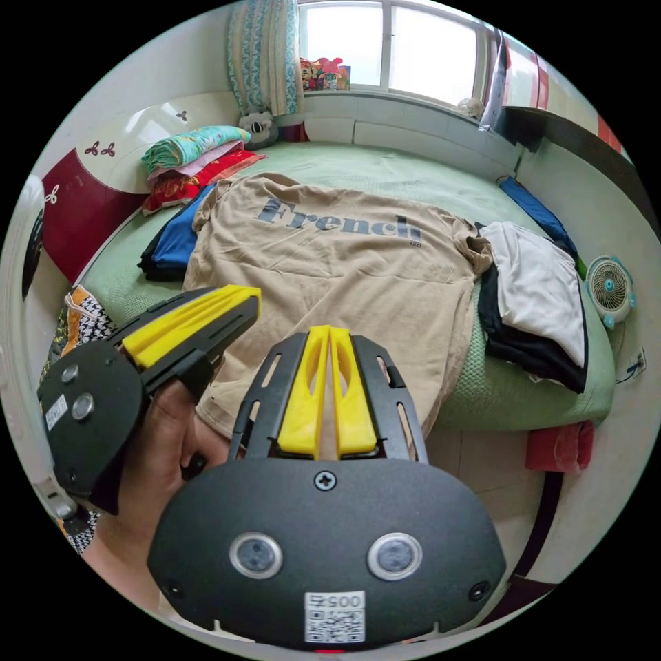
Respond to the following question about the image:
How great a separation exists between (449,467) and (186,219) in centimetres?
122.7

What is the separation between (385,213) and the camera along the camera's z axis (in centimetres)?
46.2

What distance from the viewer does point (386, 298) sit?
32.8 cm

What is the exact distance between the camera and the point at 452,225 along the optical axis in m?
0.443

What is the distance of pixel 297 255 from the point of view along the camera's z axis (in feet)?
1.264

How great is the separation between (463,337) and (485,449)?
2.512 feet

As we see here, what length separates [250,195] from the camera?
413 millimetres

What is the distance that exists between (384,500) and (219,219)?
548 mm

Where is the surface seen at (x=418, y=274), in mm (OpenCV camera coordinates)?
(171, -121, 359)

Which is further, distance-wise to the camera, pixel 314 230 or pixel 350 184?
pixel 350 184

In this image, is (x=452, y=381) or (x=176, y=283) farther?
(x=176, y=283)

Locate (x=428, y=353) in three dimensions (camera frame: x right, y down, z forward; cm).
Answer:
(14.3, 2.9, 27.0)

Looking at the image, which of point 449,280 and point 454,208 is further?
point 454,208

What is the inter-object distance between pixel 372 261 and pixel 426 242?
0.162 metres

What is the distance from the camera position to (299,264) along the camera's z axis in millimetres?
372

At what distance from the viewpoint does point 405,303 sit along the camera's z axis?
322 millimetres

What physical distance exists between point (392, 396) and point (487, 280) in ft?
1.368

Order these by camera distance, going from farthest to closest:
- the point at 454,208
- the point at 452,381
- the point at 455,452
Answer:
the point at 455,452
the point at 454,208
the point at 452,381

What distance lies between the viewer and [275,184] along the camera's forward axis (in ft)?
1.410

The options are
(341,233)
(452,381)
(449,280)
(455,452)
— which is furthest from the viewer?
(455,452)

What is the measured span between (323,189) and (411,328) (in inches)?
18.16

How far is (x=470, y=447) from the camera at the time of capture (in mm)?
626

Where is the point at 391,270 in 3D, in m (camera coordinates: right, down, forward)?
(0.116, -0.129, 0.366)
